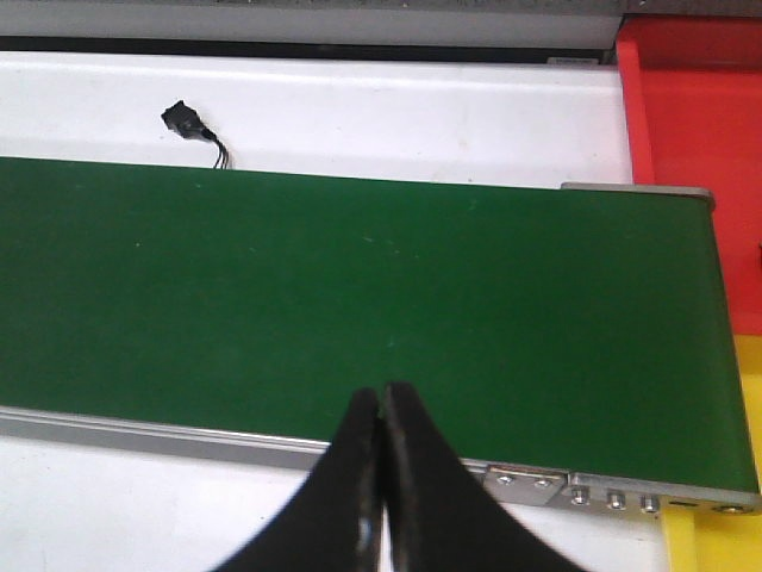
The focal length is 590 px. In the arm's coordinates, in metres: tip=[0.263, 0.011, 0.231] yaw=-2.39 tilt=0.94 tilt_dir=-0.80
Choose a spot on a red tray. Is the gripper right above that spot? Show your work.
Red tray: pixel (698, 107)
Going straight down, the gripper lands at: (403, 550)
Error right in the image ~ 0.221 m
Error up in the image ~ 0.292 m
Image right, in the arm's axes = (cos(yaw), sin(yaw)) = (cos(-2.39), sin(-2.39)) = (-0.731, -0.683)
Image up, in the arm's axes = (-sin(yaw), cos(yaw)) = (0.683, -0.731)
Move = error right * image right + error up * image up = 0.221 * (-0.731, -0.683) + 0.292 * (0.683, -0.731) = (0.038, -0.364) m
Goal = tip + move = (0.263, 0.011) + (0.038, -0.364) = (0.301, -0.353) m
Length of the move = sqrt(0.038**2 + (-0.364)**2) = 0.366 m
Lined up (within 0.02 m)? 0.366 >= 0.02, so no
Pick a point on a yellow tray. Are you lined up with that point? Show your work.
Yellow tray: pixel (722, 548)
Going straight down, the gripper lands at: (403, 550)
Error right in the image ~ 0.155 m
Error up in the image ~ 0.007 m
Image right, in the arm's axes = (cos(yaw), sin(yaw)) = (cos(-2.39), sin(-2.39)) = (-0.731, -0.683)
Image up, in the arm's axes = (-sin(yaw), cos(yaw)) = (0.683, -0.731)
Move = error right * image right + error up * image up = 0.155 * (-0.731, -0.683) + 0.007 * (0.683, -0.731) = (-0.109, -0.111) m
Goal = tip + move = (0.263, 0.011) + (-0.109, -0.111) = (0.154, -0.100) m
Length of the move = sqrt((-0.109)**2 + (-0.111)**2) = 0.156 m
Lined up (within 0.02 m)? 0.156 >= 0.02, so no
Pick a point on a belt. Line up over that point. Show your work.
Belt: pixel (356, 299)
Going straight down, the gripper lands at: (403, 550)
Error right in the image ~ -0.019 m
Error up in the image ~ 0.113 m
Image right, in the arm's axes = (cos(yaw), sin(yaw)) = (cos(-2.39), sin(-2.39)) = (-0.731, -0.683)
Image up, in the arm's axes = (-sin(yaw), cos(yaw)) = (0.683, -0.731)
Move = error right * image right + error up * image up = -0.019 * (-0.731, -0.683) + 0.113 * (0.683, -0.731) = (0.091, -0.070) m
Goal = tip + move = (0.263, 0.011) + (0.091, -0.070) = (0.354, -0.059) m
Length of the move = sqrt(0.091**2 + (-0.070)**2) = 0.115 m
Lined up before moving (within 0.02 m)? 0.115 >= 0.02, so no
